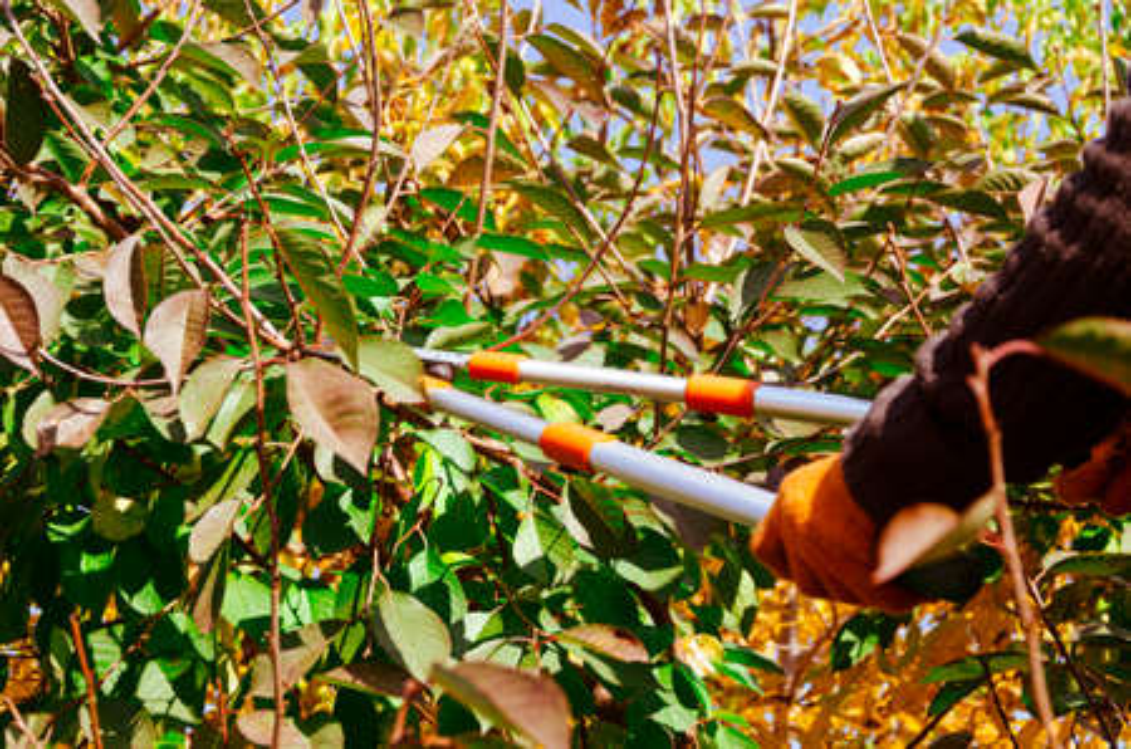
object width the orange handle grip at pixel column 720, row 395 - 1 inch
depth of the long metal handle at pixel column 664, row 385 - 52 inches
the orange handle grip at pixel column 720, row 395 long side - 2 inches
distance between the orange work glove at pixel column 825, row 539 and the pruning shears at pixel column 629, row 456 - 8 inches
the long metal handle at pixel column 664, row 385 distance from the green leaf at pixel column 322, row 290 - 12 inches
